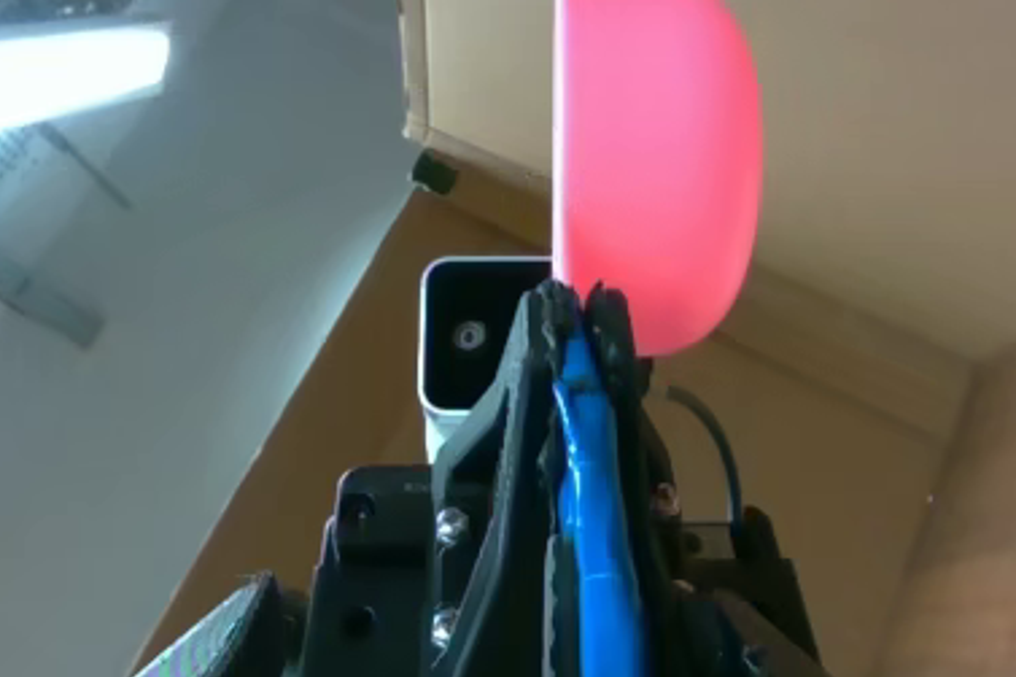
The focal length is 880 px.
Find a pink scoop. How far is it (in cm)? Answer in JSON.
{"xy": [656, 98], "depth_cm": 13.6}
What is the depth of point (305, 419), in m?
1.13
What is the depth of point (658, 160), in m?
0.14
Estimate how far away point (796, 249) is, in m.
1.04
